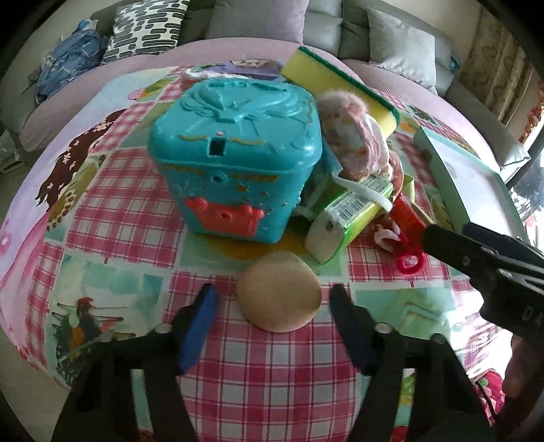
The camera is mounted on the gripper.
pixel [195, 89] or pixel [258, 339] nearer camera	pixel [195, 89]
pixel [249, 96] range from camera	3.4 inches
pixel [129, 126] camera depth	8.0 inches
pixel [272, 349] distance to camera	4.3 inches
